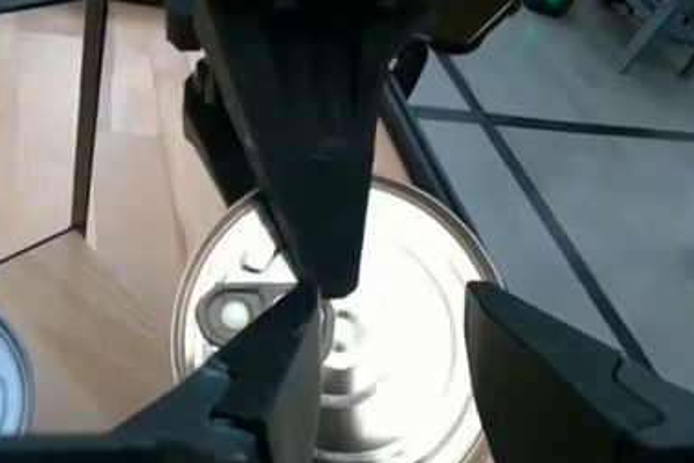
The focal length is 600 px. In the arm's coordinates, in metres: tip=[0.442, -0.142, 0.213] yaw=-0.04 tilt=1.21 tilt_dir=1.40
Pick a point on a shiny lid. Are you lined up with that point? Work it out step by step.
Shiny lid: pixel (342, 324)
Going straight down, the gripper lands: below the picture
Error right in the picture ≈ 0.006 m
Error up in the picture ≈ 0.025 m
Picture right, in the arm's axes = (cos(yaw), sin(yaw)) = (cos(-0.04), sin(-0.04)) = (0.999, -0.040)
Picture up, in the arm's axes = (-sin(yaw), cos(yaw)) = (0.040, 0.999)
Move = error right × picture right + error up × picture up = 0.006 × (0.999, -0.040) + 0.025 × (0.040, 0.999) = (0.007, 0.025) m
New position = tip + move = (0.442, -0.142) + (0.007, 0.025) = (0.449, -0.117) m
Distance to move = √(0.007² + 0.025²) = 0.026 m
Lined up (within 0.02 m)? 0.026 ≥ 0.02, so no
